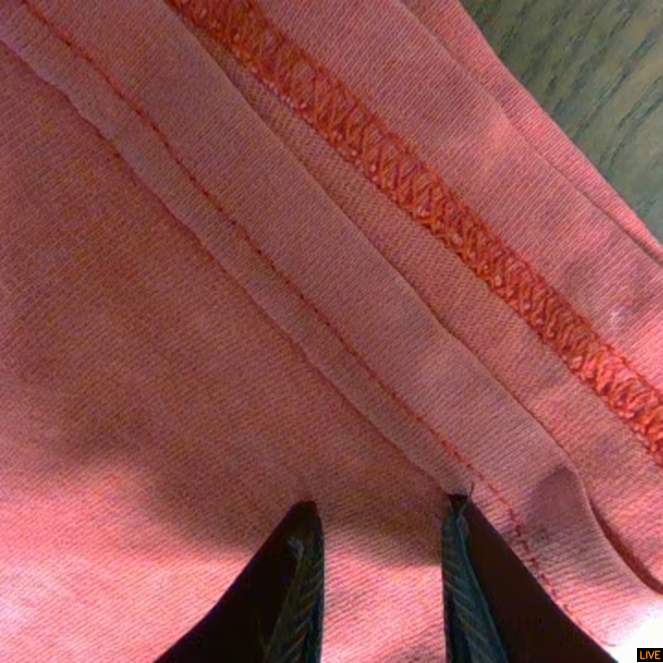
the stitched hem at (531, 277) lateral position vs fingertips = 1 inch to the right
